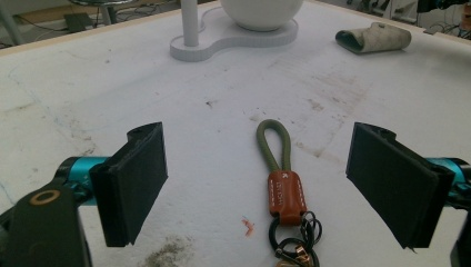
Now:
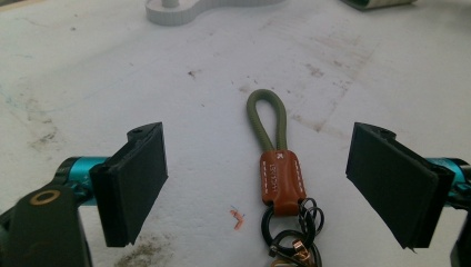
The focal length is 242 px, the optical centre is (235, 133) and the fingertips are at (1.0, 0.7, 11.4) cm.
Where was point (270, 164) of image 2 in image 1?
[276, 181]
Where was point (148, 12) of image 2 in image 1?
[171, 50]
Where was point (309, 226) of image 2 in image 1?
[309, 234]
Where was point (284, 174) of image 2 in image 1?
[289, 190]
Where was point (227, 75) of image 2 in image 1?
[239, 106]
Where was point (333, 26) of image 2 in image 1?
[332, 66]
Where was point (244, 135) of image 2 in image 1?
[254, 157]
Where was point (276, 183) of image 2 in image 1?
[281, 197]
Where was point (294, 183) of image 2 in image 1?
[297, 198]
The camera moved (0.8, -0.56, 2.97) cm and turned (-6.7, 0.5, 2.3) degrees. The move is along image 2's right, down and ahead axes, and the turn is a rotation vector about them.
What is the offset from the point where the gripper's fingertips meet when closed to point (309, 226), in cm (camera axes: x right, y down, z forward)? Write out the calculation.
Match in image 1: (309, 234)
Lens distortion: small
Corrected for the turn = (309, 234) rotated by (6.7, -0.5, -2.3) degrees = (307, 199)
Shift in y = 199 - 226 = -27 px
Pixels from centre = 199 - 133 = 66 px
Depth = (focal length · move down - pixels from centre · move ahead) / shift = (242 · (-0.56) - 66 · 2.97) / (-27) = (-135.52 - 196.02) / (-27) = -331.54 / (-27) = 12.3 cm
Right of the camera = (x - centre x) · depth / focal length = (309 - 235) · 12.3 / 242 = 3.8 cm
Down from the camera = (y - centre y) · depth / focal length = (226 - 133) · 12.3 / 242 = 4.7 cm
From the fingertips = (right, down, depth) - fingertips = (3.8, 4.7, 12.3) - (1.0, 0.7, 11.4) = (2.8, 4.0, 0.9) cm
Between the fingers? no
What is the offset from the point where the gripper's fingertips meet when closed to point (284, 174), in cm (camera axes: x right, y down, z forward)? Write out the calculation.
Match in image 1: (289, 190)
Lens distortion: small
Corrected for the turn = (289, 190) rotated by (6.7, -0.5, -2.3) degrees = (287, 159)
Shift in y = 159 - 174 = -15 px
Pixels from centre = 159 - 133 = 26 px
Depth = (focal length · move down - pixels from centre · move ahead) / shift = (242 · (-0.56) - 26 · 2.97) / (-15) = (-135.52 - 77.22) / (-15) = -212.74 / (-15) = 14.2 cm
Right of the camera = (x - centre x) · depth / focal length = (284 - 235) · 14.2 / 242 = 2.9 cm
Down from the camera = (y - centre y) · depth / focal length = (174 - 133) · 14.2 / 242 = 2.4 cm
From the fingertips = (right, down, depth) - fingertips = (2.9, 2.4, 14.2) - (1.0, 0.7, 11.4) = (1.9, 1.7, 2.8) cm
Between the fingers? no
